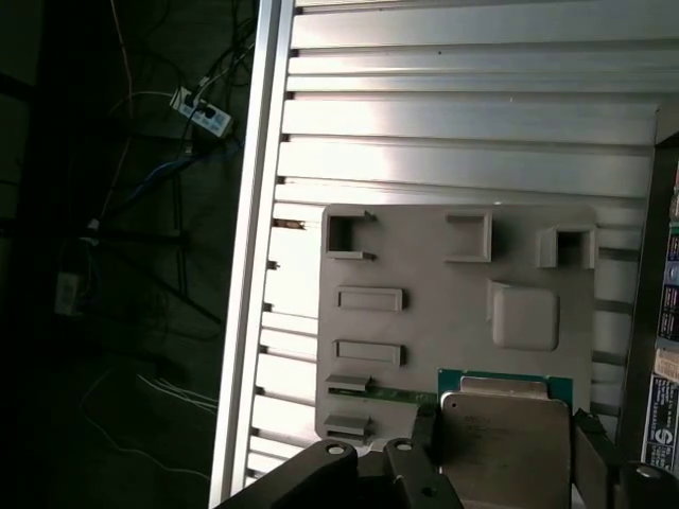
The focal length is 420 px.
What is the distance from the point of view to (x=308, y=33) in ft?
1.138

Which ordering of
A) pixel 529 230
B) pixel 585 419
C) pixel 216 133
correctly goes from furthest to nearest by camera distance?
pixel 216 133, pixel 529 230, pixel 585 419

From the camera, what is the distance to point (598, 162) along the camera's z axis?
0.975 feet

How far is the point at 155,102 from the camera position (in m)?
1.266

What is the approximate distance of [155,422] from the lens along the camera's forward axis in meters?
1.237

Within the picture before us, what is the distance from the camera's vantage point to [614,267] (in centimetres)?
29.3

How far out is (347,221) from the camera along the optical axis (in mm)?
326

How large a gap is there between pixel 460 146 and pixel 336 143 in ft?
0.319

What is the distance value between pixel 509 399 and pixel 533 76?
25.4 centimetres

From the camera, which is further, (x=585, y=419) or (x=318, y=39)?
(x=318, y=39)

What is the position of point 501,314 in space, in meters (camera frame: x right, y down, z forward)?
(0.077, 0.024, 0.197)

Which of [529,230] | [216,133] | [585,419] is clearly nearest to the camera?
[585,419]

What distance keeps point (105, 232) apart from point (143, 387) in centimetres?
48.7

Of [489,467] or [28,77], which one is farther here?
[28,77]

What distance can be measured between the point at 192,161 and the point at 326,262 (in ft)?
3.387

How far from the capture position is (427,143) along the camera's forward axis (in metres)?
0.325

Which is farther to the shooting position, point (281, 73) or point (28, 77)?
point (28, 77)

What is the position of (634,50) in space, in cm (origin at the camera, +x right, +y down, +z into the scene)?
(20.8, -14.9, 29.2)

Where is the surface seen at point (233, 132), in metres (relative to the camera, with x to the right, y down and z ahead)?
(-0.291, -0.365, 1.172)

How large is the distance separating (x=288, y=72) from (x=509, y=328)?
275mm

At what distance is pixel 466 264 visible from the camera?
311 millimetres

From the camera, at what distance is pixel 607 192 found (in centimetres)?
29.5

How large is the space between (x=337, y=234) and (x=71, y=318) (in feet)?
4.449
